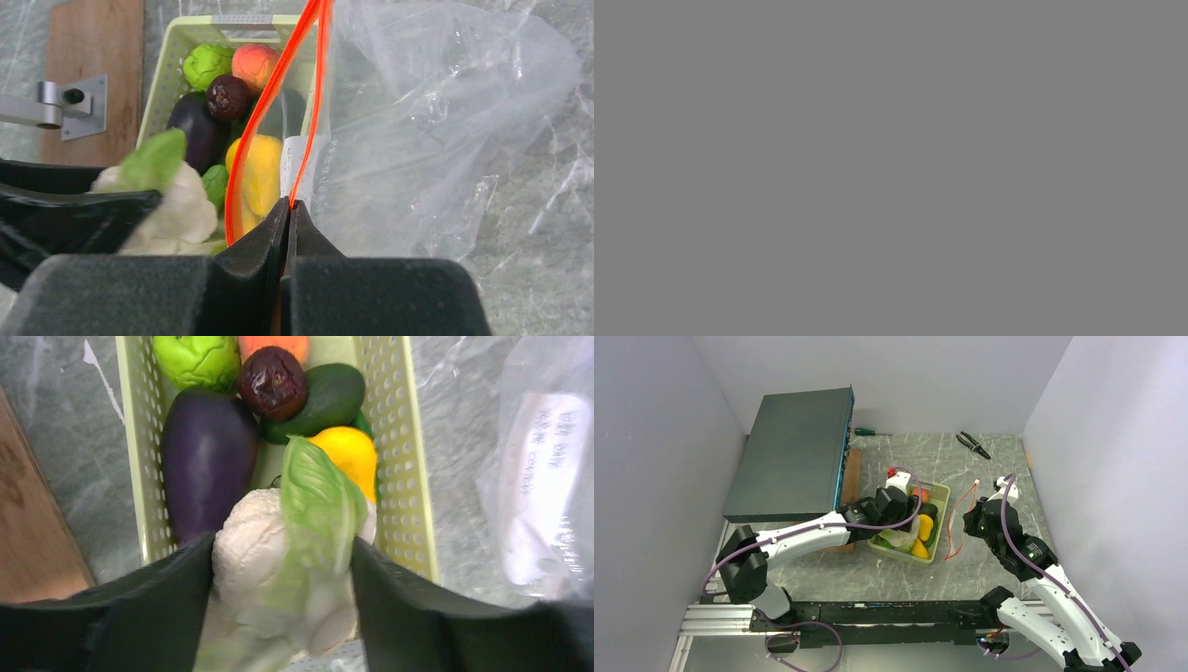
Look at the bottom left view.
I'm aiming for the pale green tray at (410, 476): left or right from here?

Right

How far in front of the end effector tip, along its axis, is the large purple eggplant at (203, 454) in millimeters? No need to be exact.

84 millimetres

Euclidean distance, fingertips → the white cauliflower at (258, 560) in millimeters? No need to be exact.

28 millimetres

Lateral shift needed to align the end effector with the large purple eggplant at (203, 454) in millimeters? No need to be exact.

Left: 61 millimetres

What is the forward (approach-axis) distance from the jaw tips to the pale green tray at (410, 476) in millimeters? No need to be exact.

92 millimetres

